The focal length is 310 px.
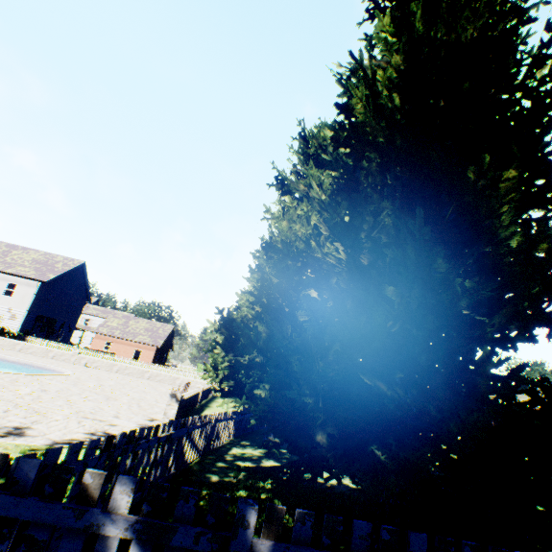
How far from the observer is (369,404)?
3.67 m

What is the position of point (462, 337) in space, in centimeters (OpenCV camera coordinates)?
(205, 67, 328)

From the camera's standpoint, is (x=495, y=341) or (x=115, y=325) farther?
(x=115, y=325)

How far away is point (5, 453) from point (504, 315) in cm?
408

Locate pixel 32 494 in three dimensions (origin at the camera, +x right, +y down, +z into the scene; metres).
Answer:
(-2.05, 1.85, 2.61)

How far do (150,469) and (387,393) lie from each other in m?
4.31

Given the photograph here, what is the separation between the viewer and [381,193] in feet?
15.0

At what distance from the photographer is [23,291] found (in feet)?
111

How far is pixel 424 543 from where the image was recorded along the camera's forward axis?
207 cm

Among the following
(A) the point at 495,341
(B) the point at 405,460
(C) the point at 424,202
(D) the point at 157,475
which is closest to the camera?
(A) the point at 495,341

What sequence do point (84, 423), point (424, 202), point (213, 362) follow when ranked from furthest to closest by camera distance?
point (213, 362) > point (84, 423) > point (424, 202)

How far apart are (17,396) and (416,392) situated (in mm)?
11906

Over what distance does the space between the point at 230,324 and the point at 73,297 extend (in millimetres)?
39021

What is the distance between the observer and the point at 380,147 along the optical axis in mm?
4699

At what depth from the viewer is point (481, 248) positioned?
3.74 m

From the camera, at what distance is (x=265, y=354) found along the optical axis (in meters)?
3.78

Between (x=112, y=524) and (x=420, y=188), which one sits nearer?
(x=112, y=524)

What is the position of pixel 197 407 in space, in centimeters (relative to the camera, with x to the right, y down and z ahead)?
(-412, 696, 1617)

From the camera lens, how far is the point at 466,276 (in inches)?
163

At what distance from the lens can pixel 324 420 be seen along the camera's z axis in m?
3.76

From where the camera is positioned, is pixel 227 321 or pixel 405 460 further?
pixel 227 321

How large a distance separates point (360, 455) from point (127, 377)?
24062mm

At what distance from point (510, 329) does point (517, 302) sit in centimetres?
166
